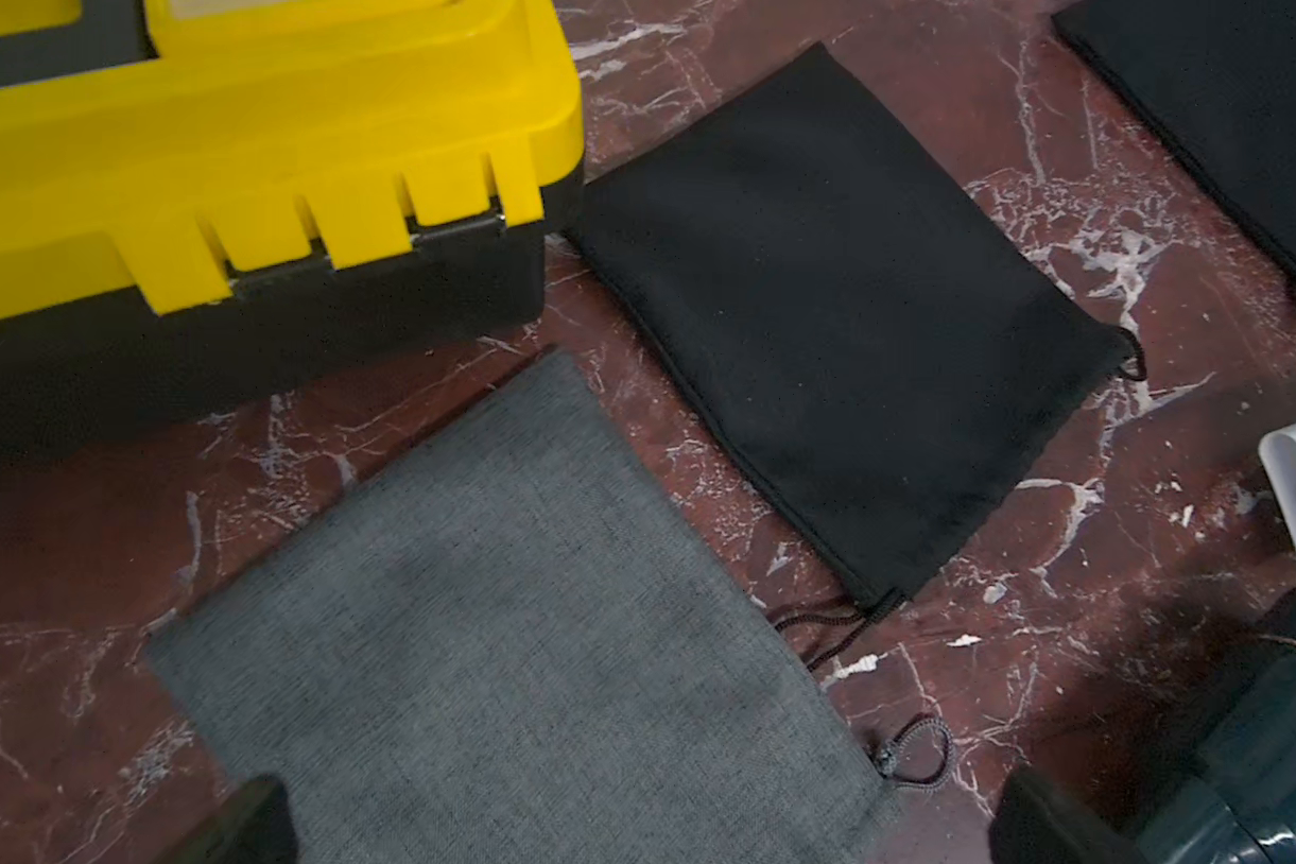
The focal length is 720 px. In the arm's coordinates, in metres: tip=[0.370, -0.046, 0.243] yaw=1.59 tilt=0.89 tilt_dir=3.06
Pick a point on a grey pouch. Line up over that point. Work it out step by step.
Grey pouch: at (511, 677)
Spot straight below the gripper: (580, 751)
Gap right in the picture ~ -0.030 m
Gap up in the picture ~ 0.028 m
Picture right, in the arm's axes = (cos(yaw), sin(yaw)) = (cos(1.59), sin(1.59)) = (-0.019, 1.000)
Picture up, in the arm's axes = (-sin(yaw), cos(yaw)) = (-1.000, -0.019)
Move = gap right * picture right + gap up * picture up = -0.030 * (-0.019, 1.000) + 0.028 * (-1.000, -0.019) = (-0.027, -0.031) m
New position = tip + move = (0.370, -0.046) + (-0.027, -0.031) = (0.343, -0.077) m
Distance to move = sqrt((-0.027)**2 + (-0.031)**2) = 0.041 m
Lined up already (within 0.02 m)? 0.041 >= 0.02, so no
